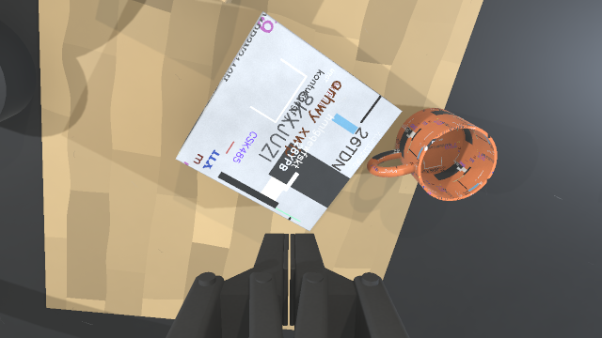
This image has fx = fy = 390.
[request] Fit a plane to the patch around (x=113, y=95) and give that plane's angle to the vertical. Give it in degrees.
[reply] 90°
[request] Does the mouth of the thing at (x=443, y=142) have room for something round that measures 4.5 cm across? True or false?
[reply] True
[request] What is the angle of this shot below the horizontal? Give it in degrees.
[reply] 66°
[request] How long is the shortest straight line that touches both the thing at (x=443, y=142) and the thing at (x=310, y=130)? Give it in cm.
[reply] 1.7 cm
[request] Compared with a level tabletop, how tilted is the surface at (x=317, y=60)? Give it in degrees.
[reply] 0°
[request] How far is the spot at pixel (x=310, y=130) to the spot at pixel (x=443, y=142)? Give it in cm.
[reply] 16.1 cm
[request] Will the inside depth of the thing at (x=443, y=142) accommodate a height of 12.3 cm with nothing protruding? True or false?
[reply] False
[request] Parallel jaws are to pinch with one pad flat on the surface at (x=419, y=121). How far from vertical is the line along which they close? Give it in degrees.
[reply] 89°
